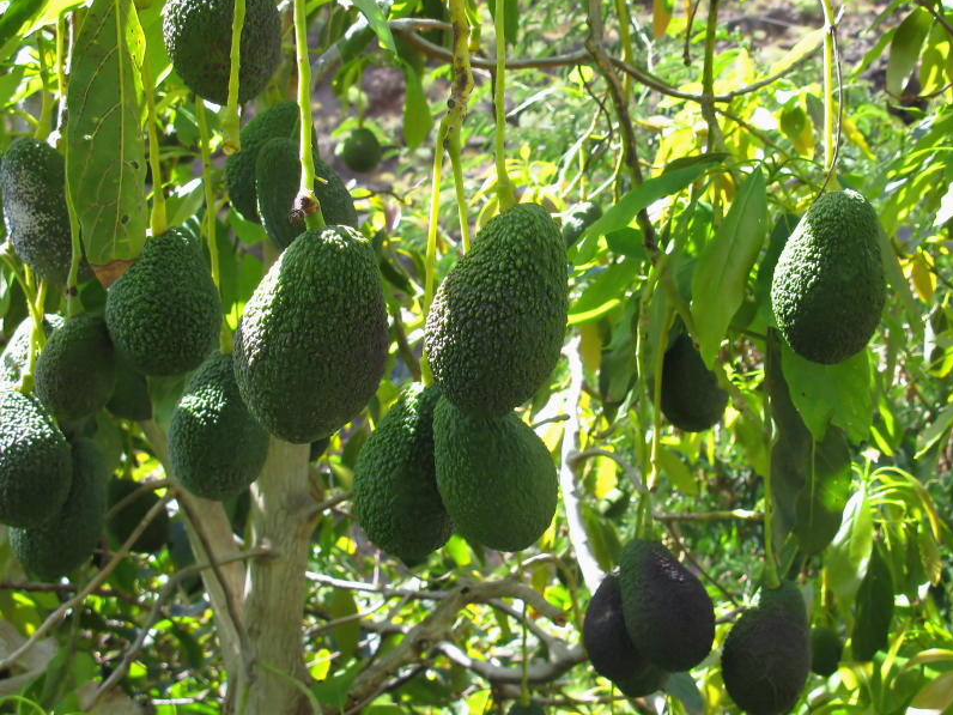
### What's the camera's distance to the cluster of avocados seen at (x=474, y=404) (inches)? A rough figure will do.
Depth: 29 in.

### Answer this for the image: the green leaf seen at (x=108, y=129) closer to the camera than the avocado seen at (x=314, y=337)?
No.

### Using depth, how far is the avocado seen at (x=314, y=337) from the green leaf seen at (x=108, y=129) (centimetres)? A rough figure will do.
About 22 cm, straight-line.

